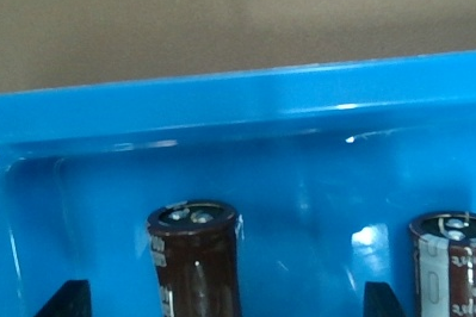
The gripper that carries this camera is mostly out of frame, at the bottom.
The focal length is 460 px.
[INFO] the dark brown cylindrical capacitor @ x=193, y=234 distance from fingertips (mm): 44
